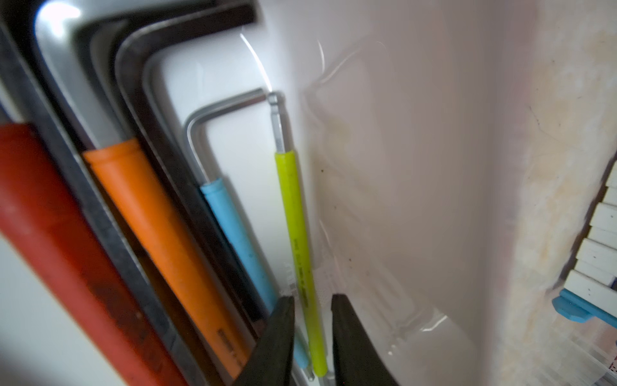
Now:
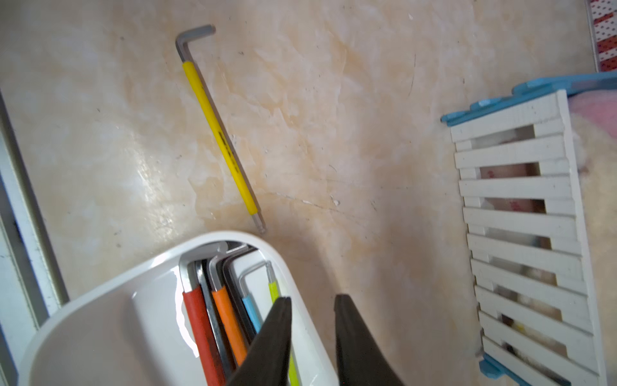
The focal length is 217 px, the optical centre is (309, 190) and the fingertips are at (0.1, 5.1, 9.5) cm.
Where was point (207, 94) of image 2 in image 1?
out of view
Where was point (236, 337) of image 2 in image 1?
[188, 278]
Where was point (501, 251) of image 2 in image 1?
out of view
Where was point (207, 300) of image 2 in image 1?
[78, 182]
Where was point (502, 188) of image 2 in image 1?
out of view
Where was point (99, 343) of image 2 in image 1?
out of view
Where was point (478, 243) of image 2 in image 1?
out of view
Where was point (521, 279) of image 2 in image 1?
out of view
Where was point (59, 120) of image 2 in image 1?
out of view
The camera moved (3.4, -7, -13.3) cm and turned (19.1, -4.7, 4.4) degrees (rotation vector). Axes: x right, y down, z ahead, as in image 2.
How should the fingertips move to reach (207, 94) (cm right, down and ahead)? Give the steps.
In image 1: out of view, so can't triangulate
Depth ≈ 20.4 cm
Right of the camera ≈ -9.6 cm
Down from the camera ≈ -8.5 cm
From the fingertips = (right, down, depth) − fingertips = (-9.6, -8.5, 20.4) − (0.1, 5.1, 9.5) = (-9.7, -13.6, 10.9) cm
Would the fingertips close on that exact spot? no
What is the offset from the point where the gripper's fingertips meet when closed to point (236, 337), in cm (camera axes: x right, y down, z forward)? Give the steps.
In image 1: (188, 278)
Lens distortion: small, but non-square pixels can throw off triangulation
Depth ≈ 19.8 cm
Right of the camera ≈ -6.7 cm
Down from the camera ≈ 12.6 cm
From the fingertips = (right, down, depth) − fingertips = (-6.7, 12.6, 19.8) − (0.1, 5.1, 9.5) = (-6.8, 7.5, 10.3) cm
Would the fingertips close on that exact spot? no
